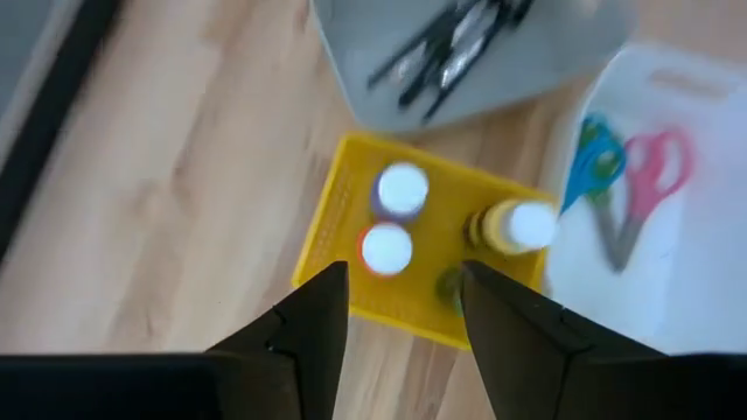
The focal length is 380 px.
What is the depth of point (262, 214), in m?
0.302
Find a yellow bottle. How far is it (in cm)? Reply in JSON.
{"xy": [515, 225], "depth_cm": 20.5}
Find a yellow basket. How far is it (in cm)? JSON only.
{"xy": [395, 301], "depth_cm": 29.6}
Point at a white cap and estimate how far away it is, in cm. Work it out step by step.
Pixel: (388, 243)
Opposite edges: (368, 267), (404, 231)
Size in the image = √((404 − 368)² + (267 − 231)²) = 51 px
Actual size ≈ 2.7 cm
Depth = focal length × actual size / size in the image = 380 × 2.7 / 51 = 20.1 cm
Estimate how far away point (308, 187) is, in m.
0.306
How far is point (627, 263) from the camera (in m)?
0.305
